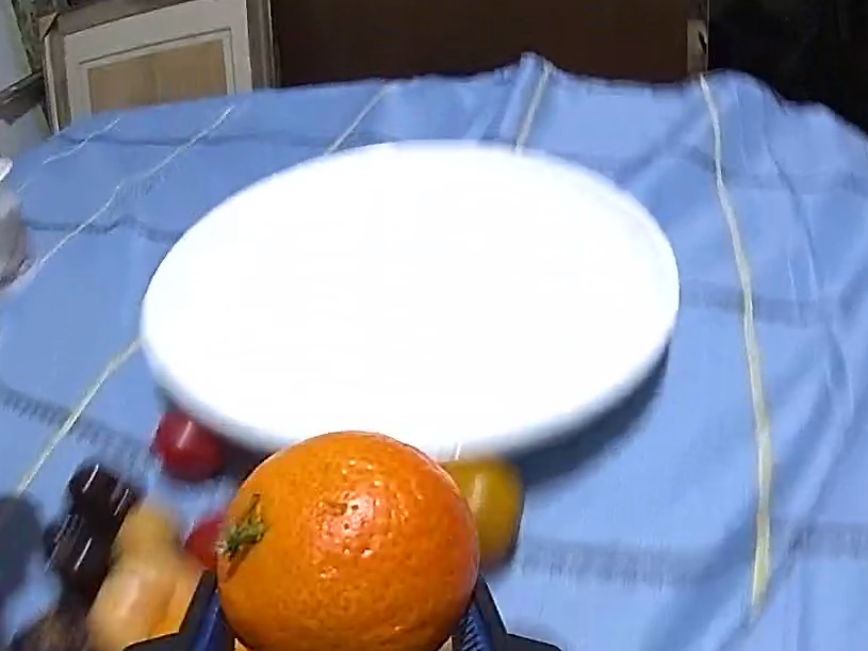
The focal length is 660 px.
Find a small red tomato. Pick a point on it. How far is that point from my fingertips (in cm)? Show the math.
Where the fingertips would meet: at (351, 603), depth: about 12.9 cm
Small red tomato: at (190, 453), depth: about 25.6 cm
Ahead = object depth - fingertip depth = 25.6 - 12.9 = 12.7 cm
Right of the fingertips: about -6.3 cm
Down from the fingertips: about -2.4 cm
Straight-line distance = sqrt(ahead^2 + right^2 + down^2) = sqrt(12.7^2 + (-6.3)^2 + (-2.4)^2) = 14.4 cm
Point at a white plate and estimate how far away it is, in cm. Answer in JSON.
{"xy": [456, 299], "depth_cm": 31.8}
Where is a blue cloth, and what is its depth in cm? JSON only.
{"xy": [840, 535], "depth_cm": 19.4}
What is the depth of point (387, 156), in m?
0.388
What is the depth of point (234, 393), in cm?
26.0
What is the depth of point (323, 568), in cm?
9.5
